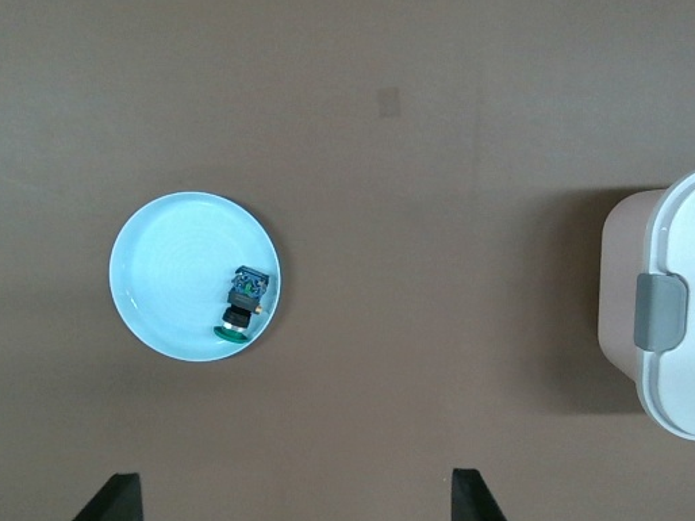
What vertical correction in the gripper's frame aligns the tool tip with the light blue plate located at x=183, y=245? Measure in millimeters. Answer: 66 millimeters up
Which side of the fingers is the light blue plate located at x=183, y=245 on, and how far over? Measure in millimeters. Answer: 153 millimeters left
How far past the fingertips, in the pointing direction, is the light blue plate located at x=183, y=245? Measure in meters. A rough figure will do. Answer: 0.41 meters
